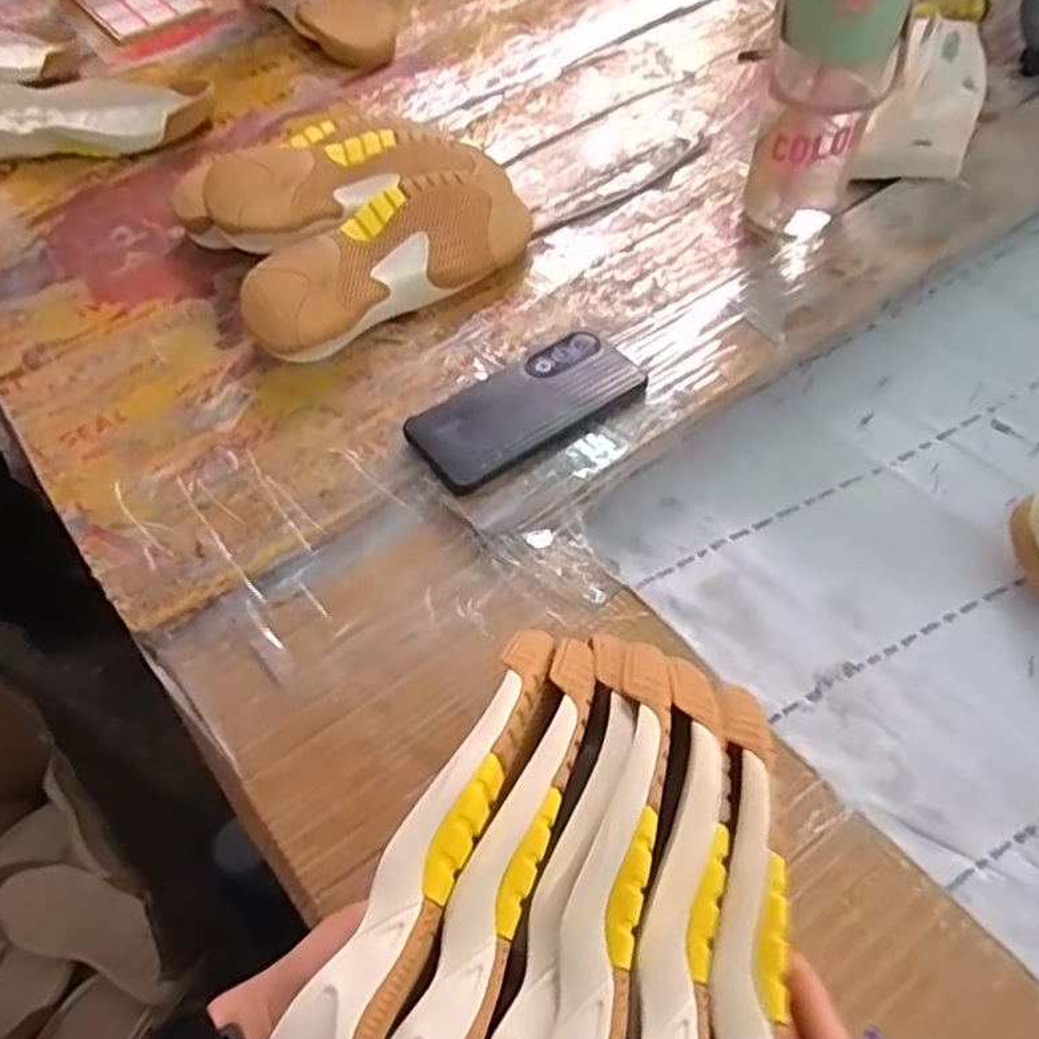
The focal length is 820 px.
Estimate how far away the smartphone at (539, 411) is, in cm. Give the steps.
Edges: (427, 464), (628, 358)
True size across the line of sight ≈ 16.1 cm
Size in the image = √((628 - 427)² + (464 - 358)²) = 227 px
Distance = focal length × true size / size in the image = 820 × 16.1 / 227 = 58.2 cm
